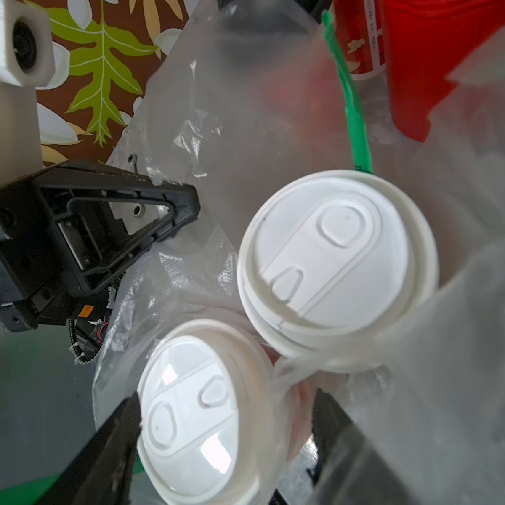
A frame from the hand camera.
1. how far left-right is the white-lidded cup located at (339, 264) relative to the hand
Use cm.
5.0 centimetres right
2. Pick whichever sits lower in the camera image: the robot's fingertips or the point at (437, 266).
The robot's fingertips
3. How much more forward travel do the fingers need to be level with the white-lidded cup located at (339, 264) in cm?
4.2 centimetres
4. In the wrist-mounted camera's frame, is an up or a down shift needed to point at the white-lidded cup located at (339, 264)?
Up
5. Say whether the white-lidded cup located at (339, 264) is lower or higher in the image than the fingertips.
Higher
